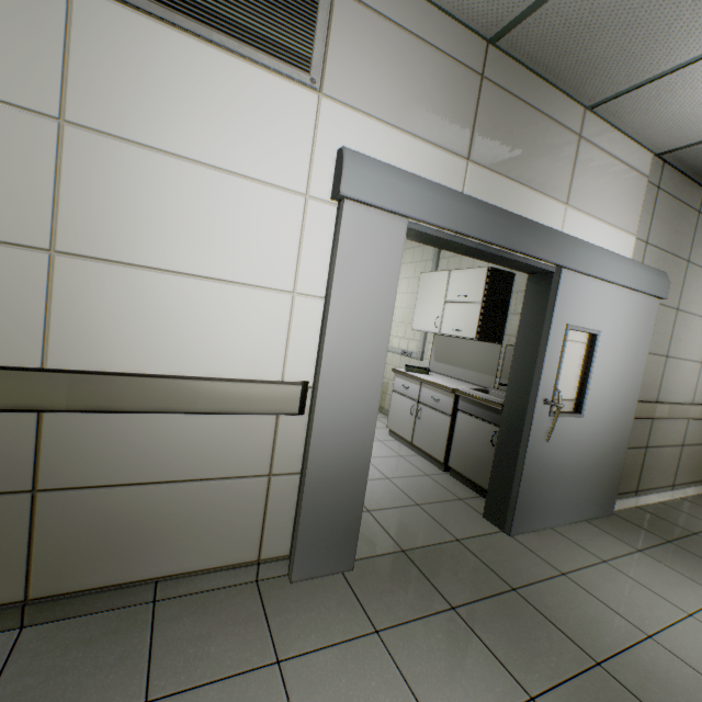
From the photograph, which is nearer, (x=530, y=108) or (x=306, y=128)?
(x=306, y=128)

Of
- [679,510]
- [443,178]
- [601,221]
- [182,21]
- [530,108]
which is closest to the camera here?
[182,21]

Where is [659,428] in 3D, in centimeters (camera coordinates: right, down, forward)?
(333, 83, 378)

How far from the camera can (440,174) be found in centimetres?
213

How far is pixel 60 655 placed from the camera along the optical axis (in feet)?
4.68

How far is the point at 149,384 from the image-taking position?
61.6 inches

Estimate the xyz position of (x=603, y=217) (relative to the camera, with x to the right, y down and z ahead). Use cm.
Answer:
(206, -109, 287)

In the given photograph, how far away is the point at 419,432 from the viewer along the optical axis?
428 centimetres

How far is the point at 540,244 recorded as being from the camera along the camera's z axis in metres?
2.40

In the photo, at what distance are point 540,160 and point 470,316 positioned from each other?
1744 mm

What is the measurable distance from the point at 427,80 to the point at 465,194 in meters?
0.66

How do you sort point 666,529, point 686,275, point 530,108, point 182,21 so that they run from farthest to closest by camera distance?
point 686,275
point 666,529
point 530,108
point 182,21

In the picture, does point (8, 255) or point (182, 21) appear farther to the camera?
point (182, 21)

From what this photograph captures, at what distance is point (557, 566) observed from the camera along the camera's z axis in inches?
98.3

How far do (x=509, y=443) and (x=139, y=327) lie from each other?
2.73 meters

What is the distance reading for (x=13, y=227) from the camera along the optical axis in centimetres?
134

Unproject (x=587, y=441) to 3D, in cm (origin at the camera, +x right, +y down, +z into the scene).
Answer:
(207, 79, 307)

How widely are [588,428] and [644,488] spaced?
1608 millimetres

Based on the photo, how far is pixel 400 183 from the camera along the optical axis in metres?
1.87

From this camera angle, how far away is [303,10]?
5.45 feet

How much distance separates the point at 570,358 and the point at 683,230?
1935 mm

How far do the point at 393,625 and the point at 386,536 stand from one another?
0.75 metres

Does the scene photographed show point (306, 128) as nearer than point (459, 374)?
Yes
